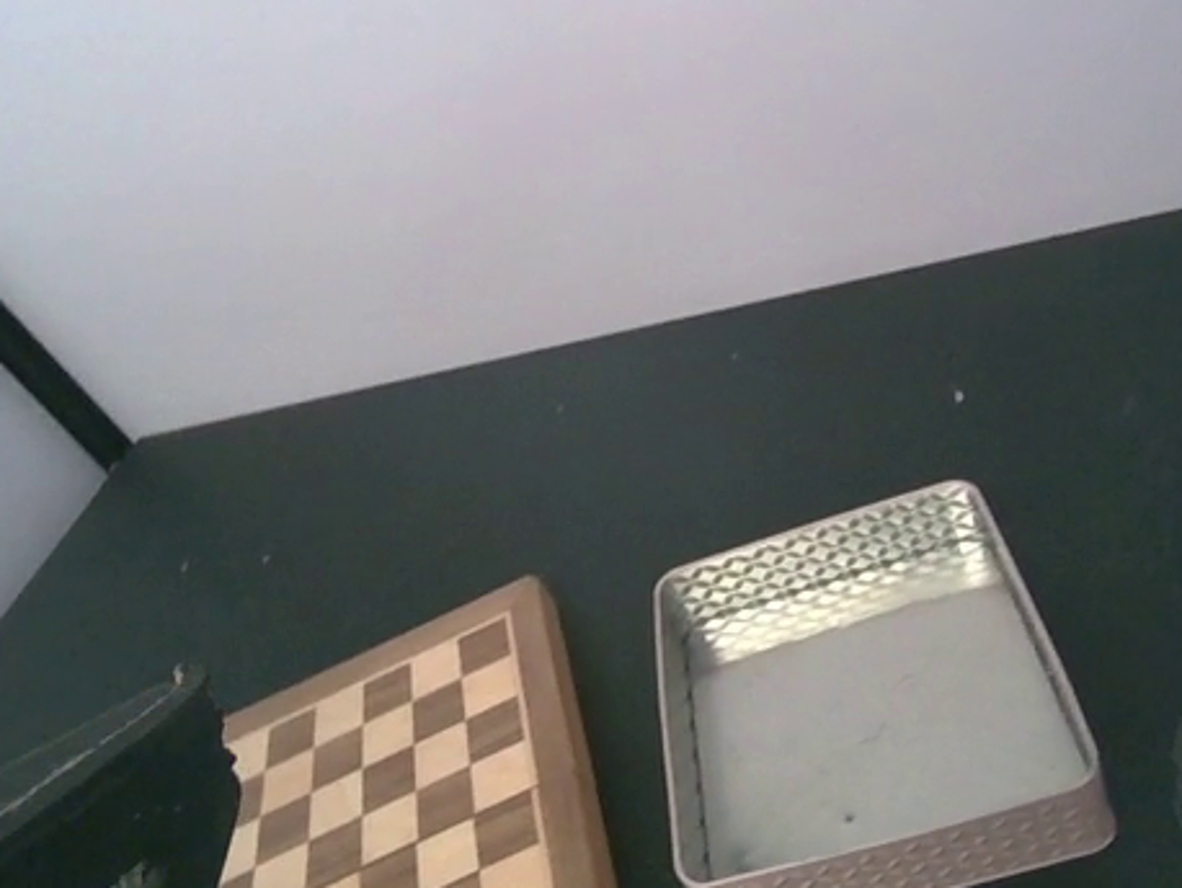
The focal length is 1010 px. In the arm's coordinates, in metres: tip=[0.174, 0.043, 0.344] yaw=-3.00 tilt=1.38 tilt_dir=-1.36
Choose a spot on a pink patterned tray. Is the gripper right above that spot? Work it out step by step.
Pink patterned tray: pixel (891, 871)
Where the gripper would land: below the picture
Error right in the picture ≈ -0.032 m
Error up in the picture ≈ 0.140 m
Picture right, in the arm's axes = (cos(yaw), sin(yaw)) = (cos(-3.00), sin(-3.00)) = (-0.990, -0.141)
Picture up, in the arm's axes = (-sin(yaw), cos(yaw)) = (0.141, -0.990)
Move = error right × picture right + error up × picture up = -0.032 × (-0.990, -0.141) + 0.140 × (0.141, -0.990) = (0.051, -0.134) m
New position = tip + move = (0.174, 0.043) + (0.051, -0.134) = (0.225, -0.091) m
Distance to move = √(0.051² + (-0.134)²) = 0.143 m
Lined up (within 0.02 m)? 0.143 ≥ 0.02, so no
